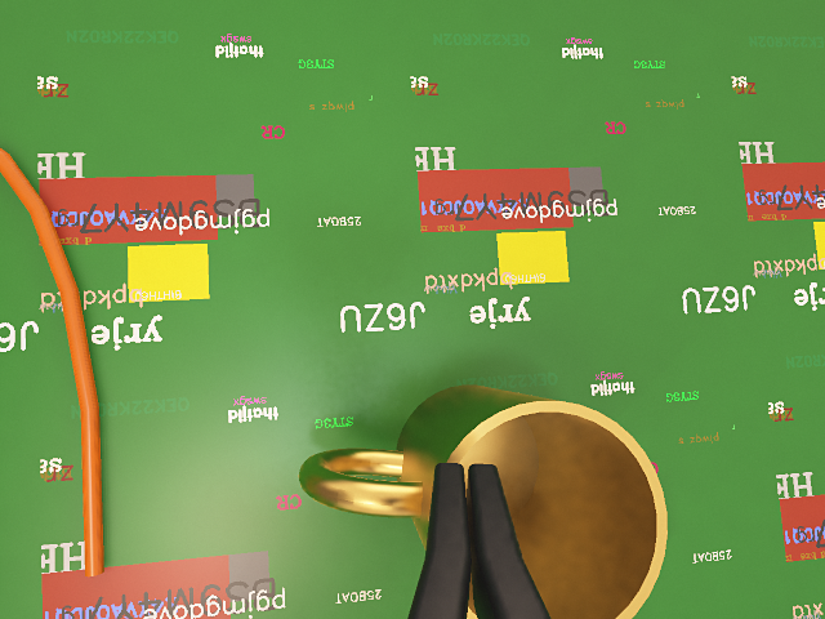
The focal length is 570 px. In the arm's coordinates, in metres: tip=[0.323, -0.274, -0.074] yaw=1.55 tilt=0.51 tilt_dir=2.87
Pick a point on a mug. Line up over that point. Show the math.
Mug: pixel (549, 482)
Spot straight below the gripper: (447, 470)
Error right in the image ≈ 0.057 m
Error up in the image ≈ -0.020 m
Image right, in the arm's axes = (cos(yaw), sin(yaw)) = (cos(1.55), sin(1.55)) = (0.021, 1.000)
Image up, in the arm's axes = (-sin(yaw), cos(yaw)) = (-1.000, 0.021)
Move = error right × image right + error up × image up = 0.057 × (0.021, 1.000) + (-0.020) × (-1.000, 0.021) = (0.021, 0.057) m
Goal = tip + move = (0.323, -0.274) + (0.021, 0.057) = (0.344, -0.217) m
Distance to move = √(0.021² + 0.057²) = 0.061 m
Lined up before moving (within 0.02 m)? 0.061 ≥ 0.02, so no
